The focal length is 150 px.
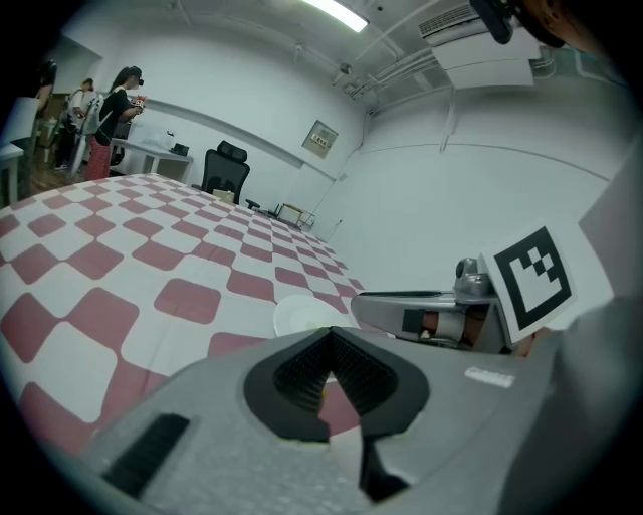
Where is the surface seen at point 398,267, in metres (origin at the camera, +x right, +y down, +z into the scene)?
(0.656, 0.105, 1.286)

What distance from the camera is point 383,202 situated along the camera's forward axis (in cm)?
163.6

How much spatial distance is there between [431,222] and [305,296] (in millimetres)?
1301

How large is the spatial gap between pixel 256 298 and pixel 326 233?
7.320ft

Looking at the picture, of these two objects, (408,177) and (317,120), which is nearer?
(408,177)

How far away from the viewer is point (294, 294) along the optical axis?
0.307 metres

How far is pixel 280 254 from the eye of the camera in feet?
1.431

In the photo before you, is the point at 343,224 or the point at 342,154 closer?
the point at 343,224

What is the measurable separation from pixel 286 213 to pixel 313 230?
58.4cm

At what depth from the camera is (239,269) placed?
0.925ft

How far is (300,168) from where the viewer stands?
244.6 centimetres

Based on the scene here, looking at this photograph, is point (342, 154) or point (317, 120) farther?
point (342, 154)

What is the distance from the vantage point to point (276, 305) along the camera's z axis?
251 millimetres

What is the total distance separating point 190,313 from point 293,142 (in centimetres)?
281.4

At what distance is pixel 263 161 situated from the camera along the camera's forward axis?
86.70 inches

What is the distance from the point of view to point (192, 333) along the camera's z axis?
12.9cm

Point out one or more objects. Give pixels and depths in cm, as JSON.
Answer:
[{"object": "plate", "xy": [301, 315], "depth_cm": 25.4}]

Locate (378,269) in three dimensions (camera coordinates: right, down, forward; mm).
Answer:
(526, 136, 1459)
